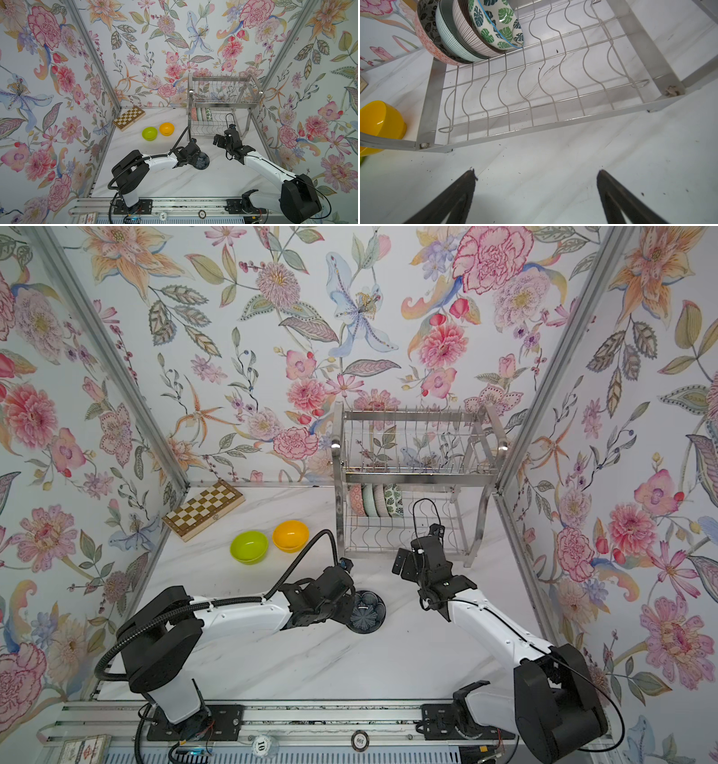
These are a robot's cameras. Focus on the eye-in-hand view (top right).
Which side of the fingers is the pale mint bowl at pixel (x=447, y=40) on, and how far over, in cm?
The lateral move that lines the hand up with the pale mint bowl at pixel (x=447, y=40) is 14.4 cm to the left.
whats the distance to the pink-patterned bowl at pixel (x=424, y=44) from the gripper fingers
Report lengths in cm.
The separation between the fingertips and the pink-patterned bowl at pixel (x=424, y=44) measures 27.0 cm.
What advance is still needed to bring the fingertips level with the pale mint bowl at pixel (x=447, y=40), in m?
The gripper's remaining advance to be level with the pale mint bowl at pixel (x=447, y=40) is 0.176 m.
